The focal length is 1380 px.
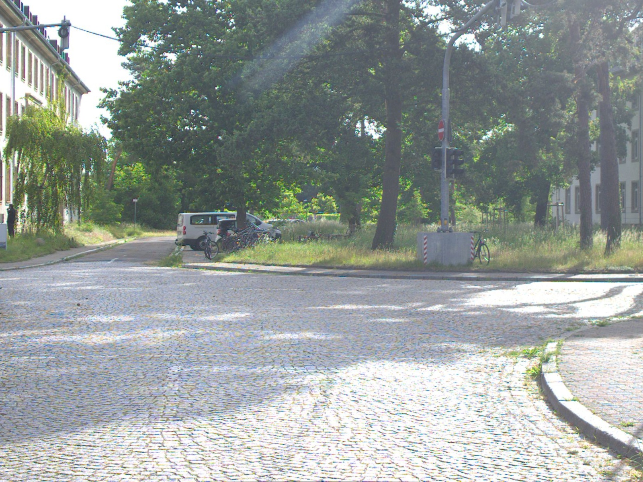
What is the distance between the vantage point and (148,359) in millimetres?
14784

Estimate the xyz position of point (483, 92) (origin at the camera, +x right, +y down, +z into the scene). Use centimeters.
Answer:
(486, -443, 4140)

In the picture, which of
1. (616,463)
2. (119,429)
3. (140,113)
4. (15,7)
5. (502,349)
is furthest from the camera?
(15,7)

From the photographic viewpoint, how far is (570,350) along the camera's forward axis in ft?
51.8

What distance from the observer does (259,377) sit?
42.9 feet

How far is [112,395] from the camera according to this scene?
1179 centimetres

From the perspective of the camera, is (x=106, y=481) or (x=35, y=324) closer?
(x=106, y=481)

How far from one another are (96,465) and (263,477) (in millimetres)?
1074

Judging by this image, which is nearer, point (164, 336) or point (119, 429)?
point (119, 429)

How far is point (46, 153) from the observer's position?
6765 cm

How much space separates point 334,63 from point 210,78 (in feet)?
48.3

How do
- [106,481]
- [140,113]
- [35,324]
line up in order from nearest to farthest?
1. [106,481]
2. [35,324]
3. [140,113]

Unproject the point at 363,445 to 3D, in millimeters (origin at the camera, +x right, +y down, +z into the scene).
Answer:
(287, 1395, 9448)

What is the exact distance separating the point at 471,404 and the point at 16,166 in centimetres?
6070

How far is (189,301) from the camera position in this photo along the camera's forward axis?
24.2 m

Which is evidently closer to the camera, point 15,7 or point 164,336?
point 164,336

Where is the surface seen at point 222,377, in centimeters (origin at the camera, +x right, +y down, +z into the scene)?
(-94, 128, 1303)

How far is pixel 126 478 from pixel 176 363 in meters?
6.36

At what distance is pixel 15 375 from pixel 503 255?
32.7m

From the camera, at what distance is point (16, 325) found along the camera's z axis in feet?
63.5

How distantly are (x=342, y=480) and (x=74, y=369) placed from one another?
623 centimetres

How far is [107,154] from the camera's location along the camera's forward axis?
6841cm

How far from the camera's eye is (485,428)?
10.6 m
